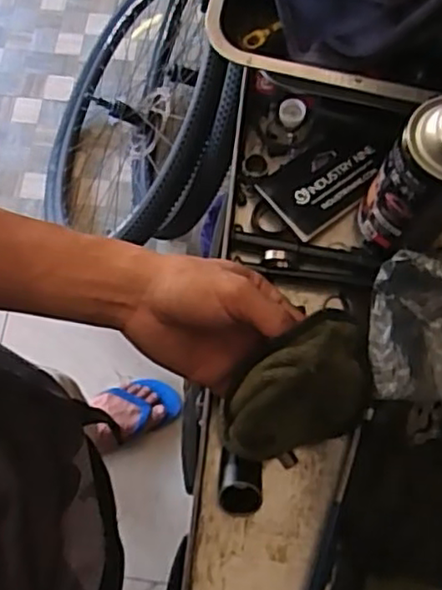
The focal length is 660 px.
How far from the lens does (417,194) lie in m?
0.44

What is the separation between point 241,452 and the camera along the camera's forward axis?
47.2 centimetres

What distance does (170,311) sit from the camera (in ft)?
1.42

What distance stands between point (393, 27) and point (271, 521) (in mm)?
377

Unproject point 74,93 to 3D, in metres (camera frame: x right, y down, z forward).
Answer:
(-0.355, -0.492, 1.551)

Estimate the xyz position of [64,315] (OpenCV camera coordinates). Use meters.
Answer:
(-0.106, 0.012, 0.448)

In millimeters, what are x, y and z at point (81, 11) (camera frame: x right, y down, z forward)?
(-367, -748, 1660)

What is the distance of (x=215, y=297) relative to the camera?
420 millimetres

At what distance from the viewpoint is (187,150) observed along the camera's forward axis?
1073mm

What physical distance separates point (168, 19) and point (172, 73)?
0.691 feet

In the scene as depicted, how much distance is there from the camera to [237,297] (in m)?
0.42

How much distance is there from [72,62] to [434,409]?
138.4 cm

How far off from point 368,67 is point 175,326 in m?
0.26

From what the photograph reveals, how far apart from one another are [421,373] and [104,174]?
1.06m

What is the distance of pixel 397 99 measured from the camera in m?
0.52

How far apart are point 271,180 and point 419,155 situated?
0.16m

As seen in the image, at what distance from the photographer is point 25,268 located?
1.367 ft

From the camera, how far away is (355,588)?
49.0cm
